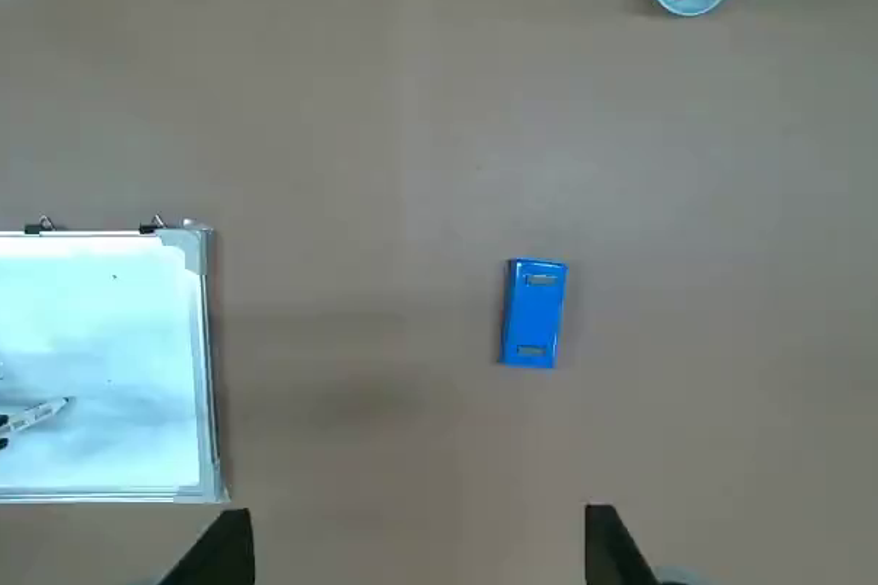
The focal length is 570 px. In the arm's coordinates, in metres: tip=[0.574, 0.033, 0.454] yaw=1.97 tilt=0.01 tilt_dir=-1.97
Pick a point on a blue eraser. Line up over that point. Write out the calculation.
Blue eraser: pixel (535, 288)
Where the gripper would land: (452, 319)
Offset right in the picture ~ 0.083 m
Offset up in the picture ~ 0.034 m
Picture right, in the arm's axes = (cos(yaw), sin(yaw)) = (cos(1.97), sin(1.97)) = (-0.389, 0.921)
Picture up, in the arm's axes = (-sin(yaw), cos(yaw)) = (-0.921, -0.389)
Move = offset right * picture right + offset up * picture up = 0.083 * (-0.389, 0.921) + 0.034 * (-0.921, -0.389) = (-0.064, 0.063) m
Goal = tip + move = (0.574, 0.033) + (-0.064, 0.063) = (0.510, 0.096) m
Distance to move = sqrt((-0.064)**2 + 0.063**2) = 0.090 m
Lined up before moving (within 0.02 m)? 0.090 >= 0.02, so no
